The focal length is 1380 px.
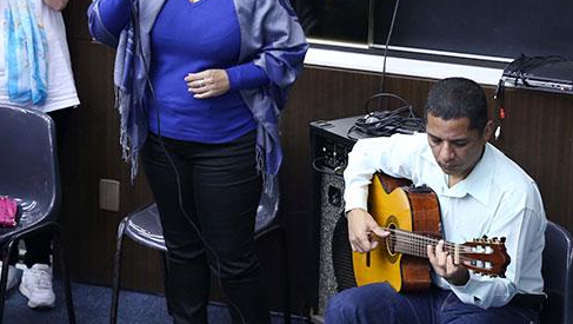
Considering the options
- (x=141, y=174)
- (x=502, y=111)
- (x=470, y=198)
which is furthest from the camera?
(x=141, y=174)

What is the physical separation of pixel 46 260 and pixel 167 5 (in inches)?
61.4

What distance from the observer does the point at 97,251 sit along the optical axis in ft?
17.3

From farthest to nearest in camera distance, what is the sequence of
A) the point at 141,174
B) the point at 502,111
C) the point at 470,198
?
1. the point at 141,174
2. the point at 502,111
3. the point at 470,198

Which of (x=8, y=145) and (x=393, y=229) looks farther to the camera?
(x=8, y=145)

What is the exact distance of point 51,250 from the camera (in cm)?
517

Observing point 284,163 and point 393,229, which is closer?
point 393,229

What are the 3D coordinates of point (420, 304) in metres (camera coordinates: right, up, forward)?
(0.36, -0.38, 3.71)

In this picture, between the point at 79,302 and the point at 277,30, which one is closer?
the point at 277,30

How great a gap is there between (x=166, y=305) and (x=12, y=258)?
2.12 ft

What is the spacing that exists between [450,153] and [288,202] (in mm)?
1389

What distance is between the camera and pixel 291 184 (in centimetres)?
487

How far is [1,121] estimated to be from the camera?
4.62m

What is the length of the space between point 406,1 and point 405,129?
0.62m

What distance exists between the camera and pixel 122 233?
460 centimetres

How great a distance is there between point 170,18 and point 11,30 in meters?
1.01

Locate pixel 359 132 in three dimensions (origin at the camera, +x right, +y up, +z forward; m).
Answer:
(0.23, 0.09, 4.34)

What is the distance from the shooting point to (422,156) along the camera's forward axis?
12.3 feet

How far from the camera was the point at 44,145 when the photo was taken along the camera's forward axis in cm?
457

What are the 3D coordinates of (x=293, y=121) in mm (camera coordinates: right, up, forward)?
(25, 140, 4827)

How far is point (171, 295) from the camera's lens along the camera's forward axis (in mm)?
4376

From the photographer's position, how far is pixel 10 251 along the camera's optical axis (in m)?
4.49

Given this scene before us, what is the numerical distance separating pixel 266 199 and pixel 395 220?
1003 mm
